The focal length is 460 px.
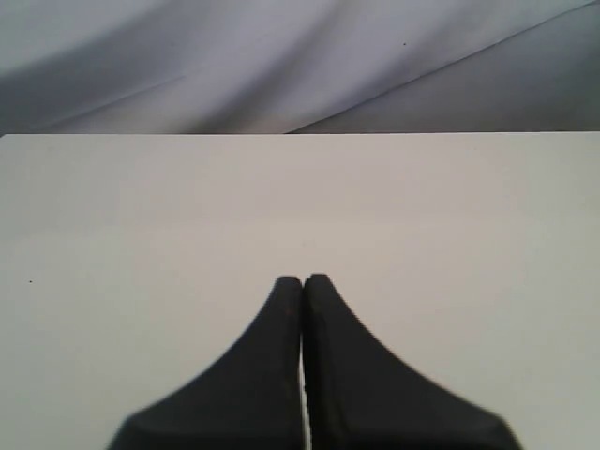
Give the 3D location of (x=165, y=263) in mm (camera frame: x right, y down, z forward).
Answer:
(-125, 56, 434)

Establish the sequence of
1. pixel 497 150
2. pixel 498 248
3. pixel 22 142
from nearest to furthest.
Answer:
pixel 498 248 → pixel 497 150 → pixel 22 142

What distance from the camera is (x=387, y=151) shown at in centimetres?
62.5

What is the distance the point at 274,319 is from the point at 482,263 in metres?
0.375

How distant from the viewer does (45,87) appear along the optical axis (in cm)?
90.4

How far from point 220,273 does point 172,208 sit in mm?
131

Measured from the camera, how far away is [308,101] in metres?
0.919

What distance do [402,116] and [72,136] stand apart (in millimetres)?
604

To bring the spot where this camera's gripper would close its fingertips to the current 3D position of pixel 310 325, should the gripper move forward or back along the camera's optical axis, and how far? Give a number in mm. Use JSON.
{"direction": "back", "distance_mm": 24}

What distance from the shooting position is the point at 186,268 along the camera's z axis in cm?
42.7

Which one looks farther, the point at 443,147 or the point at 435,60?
the point at 435,60

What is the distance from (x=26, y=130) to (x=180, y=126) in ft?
1.027

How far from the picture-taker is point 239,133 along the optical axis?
37.70 inches

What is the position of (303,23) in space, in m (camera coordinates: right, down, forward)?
(0.009, -0.325, 0.837)

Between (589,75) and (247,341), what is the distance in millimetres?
1020

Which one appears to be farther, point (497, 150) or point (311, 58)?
point (311, 58)

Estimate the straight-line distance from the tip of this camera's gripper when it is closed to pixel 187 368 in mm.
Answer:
244

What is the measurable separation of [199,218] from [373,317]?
0.732 ft

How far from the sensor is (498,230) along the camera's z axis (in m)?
0.465

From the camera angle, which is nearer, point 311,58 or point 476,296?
point 476,296

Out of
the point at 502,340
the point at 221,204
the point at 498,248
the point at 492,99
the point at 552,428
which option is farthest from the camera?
the point at 492,99

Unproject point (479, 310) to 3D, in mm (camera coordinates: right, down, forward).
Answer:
(146, 86, 373)

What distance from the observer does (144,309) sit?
38.4 cm

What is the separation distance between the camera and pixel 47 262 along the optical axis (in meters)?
0.441

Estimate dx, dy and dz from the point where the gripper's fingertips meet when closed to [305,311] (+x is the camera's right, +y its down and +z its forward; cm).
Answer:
(0.0, -0.9, -2.2)

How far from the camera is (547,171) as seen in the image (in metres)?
0.566

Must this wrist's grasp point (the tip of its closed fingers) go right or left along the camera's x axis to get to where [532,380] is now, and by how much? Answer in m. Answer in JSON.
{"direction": "right", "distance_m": 0.158}
